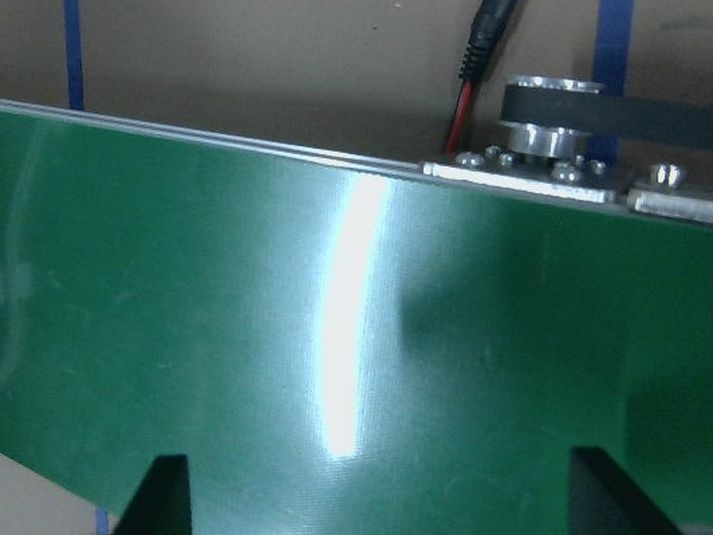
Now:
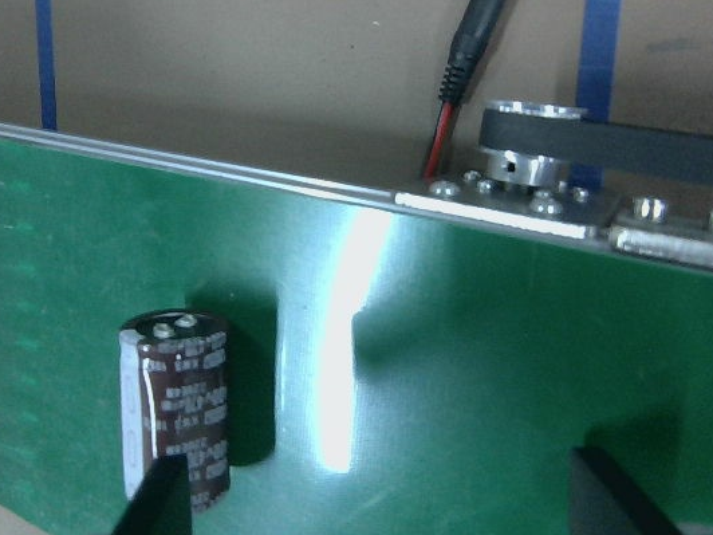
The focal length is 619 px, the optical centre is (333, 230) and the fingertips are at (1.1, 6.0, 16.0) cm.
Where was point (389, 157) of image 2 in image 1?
[411, 134]
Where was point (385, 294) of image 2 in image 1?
[411, 263]
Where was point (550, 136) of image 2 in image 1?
[569, 109]
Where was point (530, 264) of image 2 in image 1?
[552, 229]
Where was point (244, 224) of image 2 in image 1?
[270, 197]
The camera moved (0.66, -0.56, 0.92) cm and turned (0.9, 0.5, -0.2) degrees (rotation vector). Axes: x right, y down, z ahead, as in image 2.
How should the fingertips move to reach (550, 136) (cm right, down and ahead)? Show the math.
Same point in image 1: (569, 109)
Lens distortion: small
Corrected for the turn = (569, 109) rotated by (-0.9, -0.5, 0.2) degrees = (563, 120)
Parallax in y = 120 - 136 = -16 px
Pixels from centre = 120 - 230 = -110 px
Depth = (focal length · move down - pixels from centre · move ahead) / parallax = (619 · (-0.56) - (-110) · 0.92) / (-16) = (-346.64 - (-101.2)) / (-16) = -245.44 / (-16) = 15.3 cm
Right of the camera = (x - centre x) · depth / focal length = (550 - 333) · 15.3 / 619 = 5.4 cm
Down from the camera = (y - centre y) · depth / focal length = (136 - 230) · 15.3 / 619 = -2.3 cm
Offset = (right, down, depth) - fingertips = (5.4, -2.3, 15.3) - (1.1, 6.0, 16.0) = (4.3, -8.3, -0.7) cm
Is that point where the fingertips would close? no
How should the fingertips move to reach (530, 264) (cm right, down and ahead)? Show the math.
Same point in image 1: (552, 229)
Lens distortion: small
Corrected for the turn = (552, 229) rotated by (-0.9, -0.5, 0.2) degrees = (546, 239)
Parallax in y = 239 - 264 = -25 px
Pixels from centre = 239 - 230 = 9 px
Depth = (focal length · move down - pixels from centre · move ahead) / parallax = (619 · (-0.56) - 9 · 0.92) / (-25) = (-346.64 - 8.28) / (-25) = -354.92 / (-25) = 14.2 cm
Right of the camera = (x - centre x) · depth / focal length = (530 - 333) · 14.2 / 619 = 4.5 cm
Down from the camera = (y - centre y) · depth / focal length = (264 - 230) · 14.2 / 619 = 0.8 cm
Offset = (right, down, depth) - fingertips = (4.5, 0.8, 14.2) - (1.1, 6.0, 16.0) = (3.4, -5.2, -1.8) cm
Is that point where the fingertips would close? no
